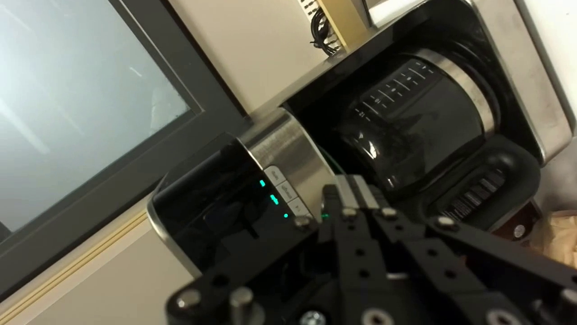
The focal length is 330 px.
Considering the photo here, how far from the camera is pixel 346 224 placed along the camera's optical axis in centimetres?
12.3

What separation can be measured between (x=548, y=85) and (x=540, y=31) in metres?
0.05

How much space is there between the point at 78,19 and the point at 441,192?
2.130ft

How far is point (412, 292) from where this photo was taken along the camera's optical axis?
9.1cm

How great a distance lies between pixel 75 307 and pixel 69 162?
0.27 m

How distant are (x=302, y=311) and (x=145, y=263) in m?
0.53

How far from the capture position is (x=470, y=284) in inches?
3.35

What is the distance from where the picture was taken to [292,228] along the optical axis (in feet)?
0.39

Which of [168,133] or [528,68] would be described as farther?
[168,133]

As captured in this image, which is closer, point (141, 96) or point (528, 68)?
point (528, 68)

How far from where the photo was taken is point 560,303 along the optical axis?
9.0 cm

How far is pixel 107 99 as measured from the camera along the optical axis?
0.62 metres

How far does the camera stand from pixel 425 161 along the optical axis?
0.30 meters

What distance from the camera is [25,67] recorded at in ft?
1.93

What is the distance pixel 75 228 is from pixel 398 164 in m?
0.52

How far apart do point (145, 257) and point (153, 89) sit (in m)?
0.31

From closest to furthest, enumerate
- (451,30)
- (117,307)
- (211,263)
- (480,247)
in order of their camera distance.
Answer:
(480,247), (211,263), (451,30), (117,307)

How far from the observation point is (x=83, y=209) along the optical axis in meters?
0.54

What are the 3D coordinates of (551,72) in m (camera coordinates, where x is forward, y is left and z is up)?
(0.296, -0.235, 0.081)

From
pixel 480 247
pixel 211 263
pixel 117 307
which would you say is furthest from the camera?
pixel 117 307

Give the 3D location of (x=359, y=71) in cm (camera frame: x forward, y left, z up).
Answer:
(32.4, -6.9, 9.0)

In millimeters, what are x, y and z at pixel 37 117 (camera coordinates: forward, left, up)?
(608, 461, 84)

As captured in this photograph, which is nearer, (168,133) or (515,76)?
(515,76)
